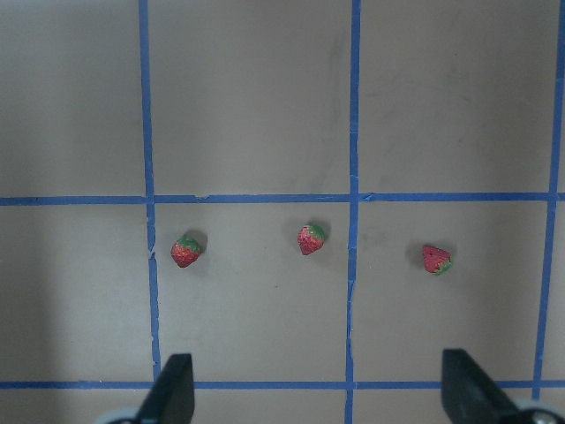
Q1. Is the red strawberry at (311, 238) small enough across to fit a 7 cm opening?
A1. Yes.

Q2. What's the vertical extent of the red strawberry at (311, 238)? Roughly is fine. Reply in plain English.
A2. It stands 3 cm high.

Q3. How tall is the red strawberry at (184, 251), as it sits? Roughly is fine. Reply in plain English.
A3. Its top is 3 cm up.

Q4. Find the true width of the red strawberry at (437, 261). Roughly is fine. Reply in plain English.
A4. Looks like 3 cm.

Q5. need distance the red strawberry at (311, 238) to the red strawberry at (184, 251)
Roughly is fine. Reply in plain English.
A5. About 14 cm apart.

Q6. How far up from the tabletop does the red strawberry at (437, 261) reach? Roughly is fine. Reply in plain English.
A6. I'd say 3 cm.

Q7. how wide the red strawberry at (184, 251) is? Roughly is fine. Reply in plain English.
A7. roughly 3 cm

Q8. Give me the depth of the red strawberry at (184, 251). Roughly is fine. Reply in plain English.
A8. The camera is 47 cm from the red strawberry at (184, 251).

